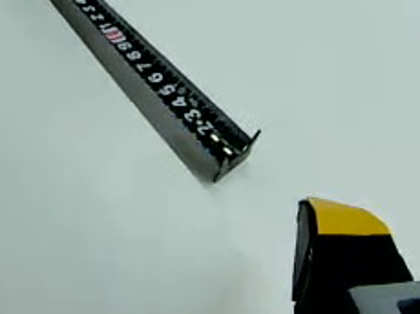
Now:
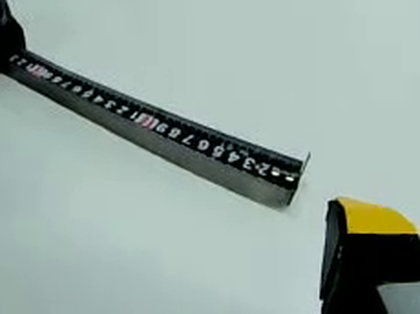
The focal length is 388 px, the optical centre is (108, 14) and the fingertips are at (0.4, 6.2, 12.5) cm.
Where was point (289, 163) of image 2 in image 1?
[235, 133]
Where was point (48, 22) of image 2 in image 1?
out of view
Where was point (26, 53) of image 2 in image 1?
out of view
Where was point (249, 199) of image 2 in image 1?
[177, 156]
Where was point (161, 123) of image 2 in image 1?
[126, 41]
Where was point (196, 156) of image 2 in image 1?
[144, 87]
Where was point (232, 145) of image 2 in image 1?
[185, 89]
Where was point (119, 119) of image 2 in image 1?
[89, 25]
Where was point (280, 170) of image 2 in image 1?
[221, 137]
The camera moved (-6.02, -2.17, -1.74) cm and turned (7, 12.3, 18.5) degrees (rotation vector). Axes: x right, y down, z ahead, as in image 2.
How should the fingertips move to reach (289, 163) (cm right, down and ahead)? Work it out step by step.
Same point in image 1: (235, 133)
Lens distortion: too large to triangulate
Estimated depth: about 19.0 cm
Right of the camera: about 10.2 cm
Down from the camera: about 8.4 cm
From the fingertips = (right, down, depth) - fingertips = (10.2, 8.4, 19.0) - (0.4, 6.2, 12.5) = (9.8, 2.2, 6.5) cm
Would closing now pinch that exact spot? no
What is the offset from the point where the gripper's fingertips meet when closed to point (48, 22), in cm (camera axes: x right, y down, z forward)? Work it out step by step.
Same point in image 1: out of view, so can't triangulate
Estimated depth: about 35.5 cm
Right of the camera = (x - centre x) * depth / focal length = (48 - 108) * 35.5 / 388 = -5.5 cm
Down from the camera = (y - centre y) * depth / focal length = (22 - 14) * 35.5 / 388 = 0.7 cm
From the fingertips = (right, down, depth) - fingertips = (-5.5, 0.7, 35.5) - (0.4, 6.2, 12.5) = (-5.9, -5.5, 23.0) cm
Would closing now pinch that exact spot? no
